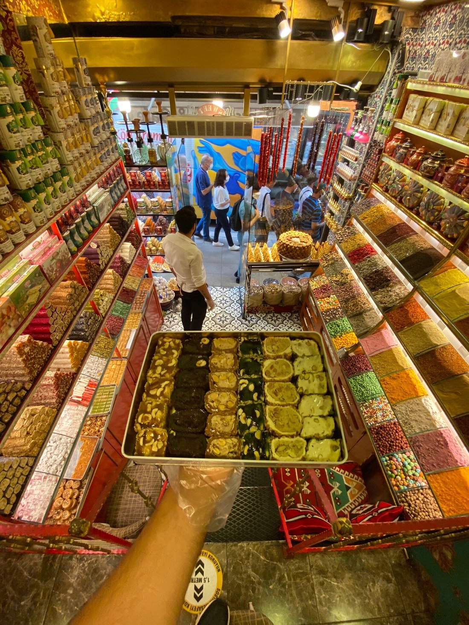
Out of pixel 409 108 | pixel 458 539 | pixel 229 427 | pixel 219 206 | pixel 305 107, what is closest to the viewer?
pixel 229 427

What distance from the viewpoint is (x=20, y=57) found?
1.99 metres

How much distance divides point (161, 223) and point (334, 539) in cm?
509

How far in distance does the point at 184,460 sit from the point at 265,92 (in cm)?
472

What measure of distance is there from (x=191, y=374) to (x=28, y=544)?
4.31 ft

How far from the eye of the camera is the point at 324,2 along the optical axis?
10.9ft

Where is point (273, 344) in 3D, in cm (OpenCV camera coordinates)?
(29, 24, 200)

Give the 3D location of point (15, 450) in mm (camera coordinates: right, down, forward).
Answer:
(-1655, 1043, 2059)

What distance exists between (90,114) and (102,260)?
146 cm

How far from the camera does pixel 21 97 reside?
72.5 inches

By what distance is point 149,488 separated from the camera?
110 inches

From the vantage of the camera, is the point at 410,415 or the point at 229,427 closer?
the point at 229,427

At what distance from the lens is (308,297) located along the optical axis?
14.8 ft

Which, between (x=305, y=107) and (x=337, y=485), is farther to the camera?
(x=305, y=107)

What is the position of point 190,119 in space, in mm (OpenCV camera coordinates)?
(-548, -2394, 3375)

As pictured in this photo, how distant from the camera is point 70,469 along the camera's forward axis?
246cm

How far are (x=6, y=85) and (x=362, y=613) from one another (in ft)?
15.1

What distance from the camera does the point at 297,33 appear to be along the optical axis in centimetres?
347

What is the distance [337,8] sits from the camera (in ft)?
10.9

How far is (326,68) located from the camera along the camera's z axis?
3.71 metres

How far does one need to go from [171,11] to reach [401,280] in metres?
4.23

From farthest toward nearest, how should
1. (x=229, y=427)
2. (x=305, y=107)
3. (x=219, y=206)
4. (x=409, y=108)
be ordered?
(x=219, y=206), (x=305, y=107), (x=409, y=108), (x=229, y=427)

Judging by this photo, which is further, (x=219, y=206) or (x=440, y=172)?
(x=219, y=206)
